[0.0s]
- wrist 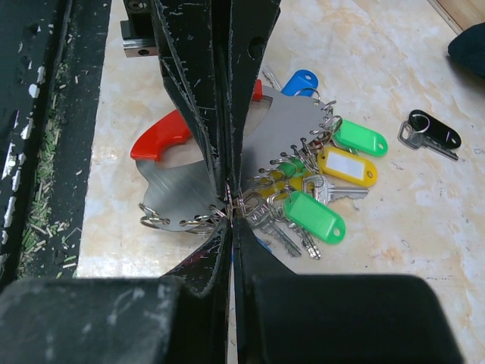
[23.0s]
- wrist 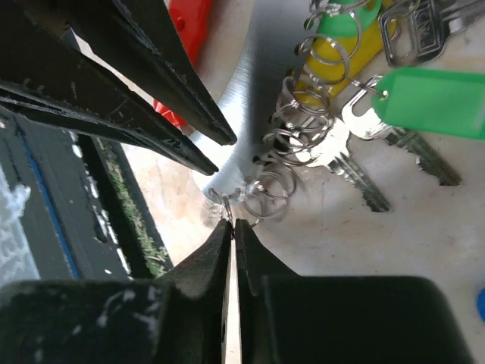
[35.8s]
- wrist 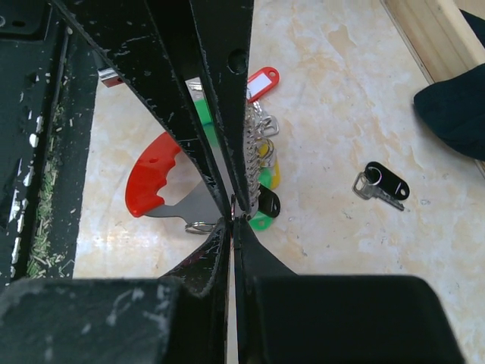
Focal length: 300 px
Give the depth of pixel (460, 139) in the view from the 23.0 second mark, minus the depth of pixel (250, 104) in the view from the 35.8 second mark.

-17.3 centimetres

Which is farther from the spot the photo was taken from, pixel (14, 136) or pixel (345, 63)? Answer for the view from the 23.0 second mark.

pixel (14, 136)

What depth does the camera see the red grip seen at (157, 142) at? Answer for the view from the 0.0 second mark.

around 20.0 centimetres

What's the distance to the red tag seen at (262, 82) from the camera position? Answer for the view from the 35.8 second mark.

around 28.9 centimetres

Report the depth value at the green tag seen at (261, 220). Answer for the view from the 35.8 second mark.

around 25.3 centimetres

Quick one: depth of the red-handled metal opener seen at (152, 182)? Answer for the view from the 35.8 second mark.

around 18.4 centimetres

